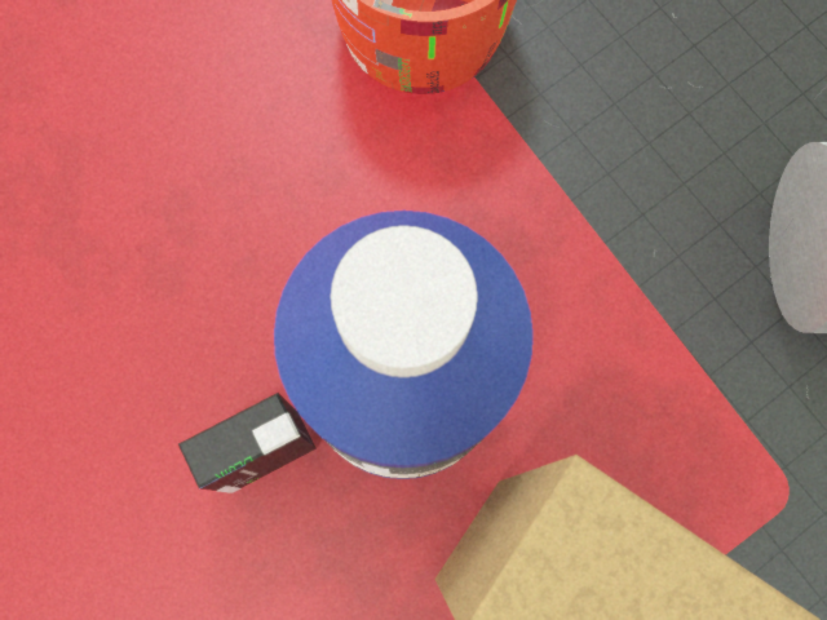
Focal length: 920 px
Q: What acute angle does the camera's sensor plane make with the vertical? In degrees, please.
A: 77°.
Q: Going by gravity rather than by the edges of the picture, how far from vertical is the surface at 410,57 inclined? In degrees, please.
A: 2°.
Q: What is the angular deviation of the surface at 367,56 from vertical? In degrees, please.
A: 5°.
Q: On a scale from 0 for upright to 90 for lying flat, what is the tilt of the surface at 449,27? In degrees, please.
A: 0°.
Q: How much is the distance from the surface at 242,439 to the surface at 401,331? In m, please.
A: 0.094 metres.
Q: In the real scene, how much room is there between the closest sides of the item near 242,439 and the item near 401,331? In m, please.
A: 0.004 metres.
